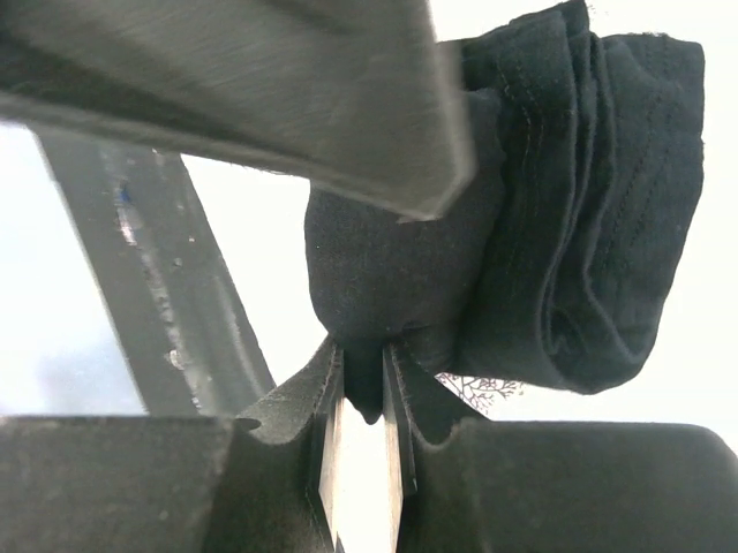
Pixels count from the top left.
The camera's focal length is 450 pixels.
Q: Tell me how far into the scene the spot at [325, 67] sits, measured from the camera. Roughly is fine.
A: ~61 millimetres
Q: Estimate, in the real 3D scene, the distance from the spot at [185, 113] to the spot at [607, 255]. Roughly is fine.
A: ~102 millimetres
Q: Could you estimate how far the spot at [475, 269] is from the camera? Roughly is fine.
A: ~119 millimetres
Q: The spot at [398, 164] is less than 200 millimetres from camera, true? Reply YES or NO.
A: YES
Q: Give me the depth of the spot at [434, 243]. Roughly is fine.
A: ~111 millimetres
Q: What is the depth value of the spot at [423, 404]? Roughly is fine.
A: ~85 millimetres
